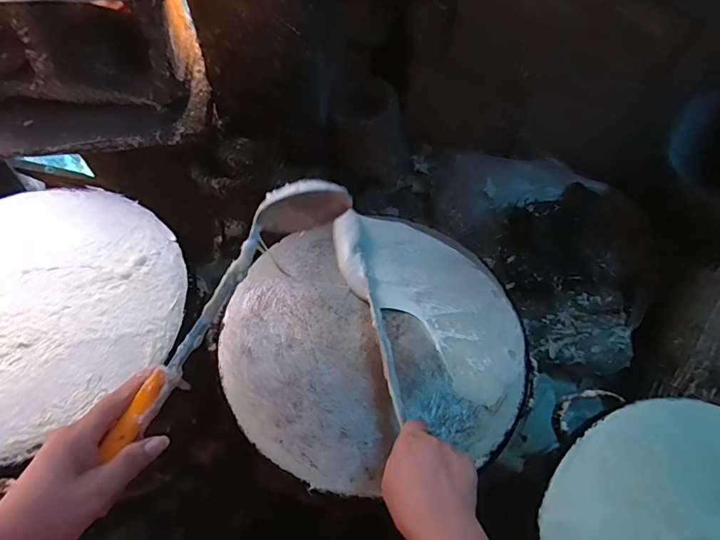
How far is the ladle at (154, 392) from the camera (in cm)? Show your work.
Endpoints: (345, 189), (97, 458)
Physical size ≈ 32.2 cm
Size in pixels = √((345 - 97)² + (458 - 189)²) = 366 px
Focal length ≈ 470 px
Depth = focal length · physical size / size in pixels = 470 · 32.2 / 366 = 41.3 cm
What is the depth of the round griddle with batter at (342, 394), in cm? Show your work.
Endpoints: (217, 356), (526, 356)
Physical size ≈ 37.9 cm
Size in pixels = 526 - 217 = 309 px
Depth = focal length · physical size / size in pixels = 470 · 37.9 / 309 = 57.6 cm
